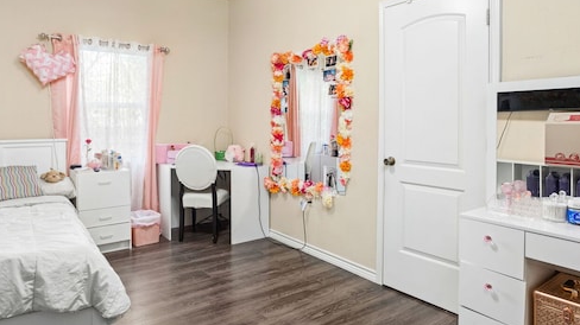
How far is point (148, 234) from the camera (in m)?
3.945
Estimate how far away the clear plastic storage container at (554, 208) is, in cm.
185.5
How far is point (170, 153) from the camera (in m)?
4.371
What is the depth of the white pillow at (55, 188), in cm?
351.2
